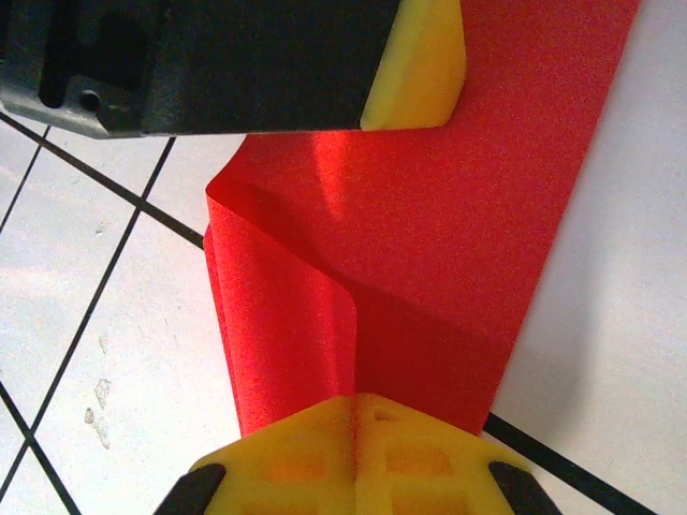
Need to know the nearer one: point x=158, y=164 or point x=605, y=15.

Point x=605, y=15

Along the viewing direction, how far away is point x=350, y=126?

7.4 cm

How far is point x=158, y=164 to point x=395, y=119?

11.4 cm

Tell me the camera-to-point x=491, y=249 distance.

9.2 cm

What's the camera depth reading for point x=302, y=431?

7.3 cm

